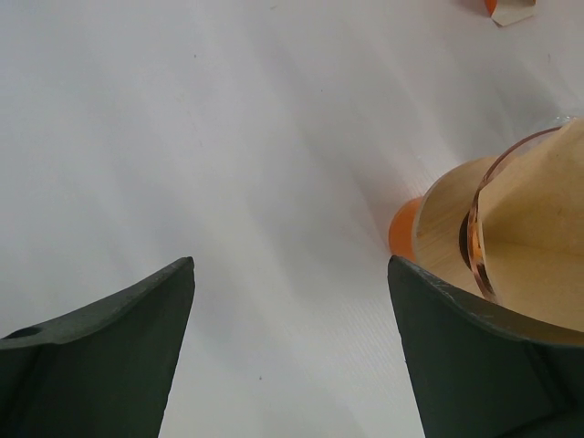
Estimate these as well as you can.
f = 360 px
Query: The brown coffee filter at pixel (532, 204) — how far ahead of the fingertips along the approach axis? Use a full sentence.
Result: Depth-wise, along the approach, the brown coffee filter at pixel (532, 204) lies in front of the fingers by 6.6 cm.
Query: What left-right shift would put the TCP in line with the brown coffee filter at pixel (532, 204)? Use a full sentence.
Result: The horizontal offset in the image from the tool tip to the brown coffee filter at pixel (532, 204) is 15.0 cm right.
